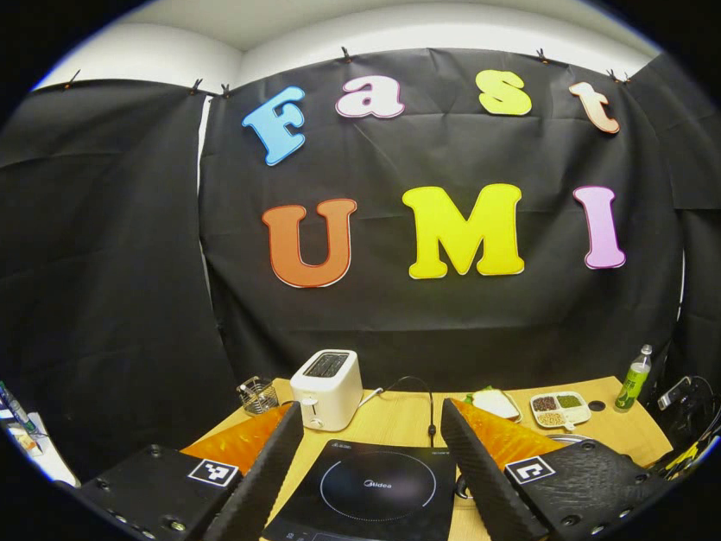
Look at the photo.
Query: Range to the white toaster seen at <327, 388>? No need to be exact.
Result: 53 cm.
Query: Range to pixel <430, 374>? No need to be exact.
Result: 77 cm.
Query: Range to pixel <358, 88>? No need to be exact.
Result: 75 cm.
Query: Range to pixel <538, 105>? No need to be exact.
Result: 62 cm.
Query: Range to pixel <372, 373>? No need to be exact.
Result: 82 cm.
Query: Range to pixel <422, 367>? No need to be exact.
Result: 78 cm.
